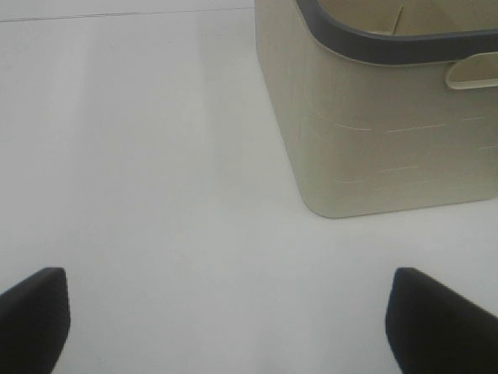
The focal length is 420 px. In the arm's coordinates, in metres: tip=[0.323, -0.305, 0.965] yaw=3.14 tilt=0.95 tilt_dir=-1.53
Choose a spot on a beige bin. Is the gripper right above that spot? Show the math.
Beige bin: at (382, 88)
Spot straight below the gripper: below the image
Error right in the image ≈ 0.101 m
Error up in the image ≈ 0.169 m
Image right, in the arm's axes = (cos(yaw), sin(yaw)) = (cos(3.14), sin(3.14)) = (-1.000, 0.002)
Image up, in the arm's axes = (-sin(yaw), cos(yaw)) = (-0.002, -1.000)
Move = error right · image right + error up · image up = 0.101 · (-1.000, 0.002) + 0.169 · (-0.002, -1.000) = (-0.101, -0.169) m
Target = tip + move = (0.323, -0.305) + (-0.101, -0.169) = (0.222, -0.474) m
Length of the move = √((-0.101)² + (-0.169)²) = 0.197 m
Lined up (within 0.02 m)? 0.197 ≥ 0.02, so no
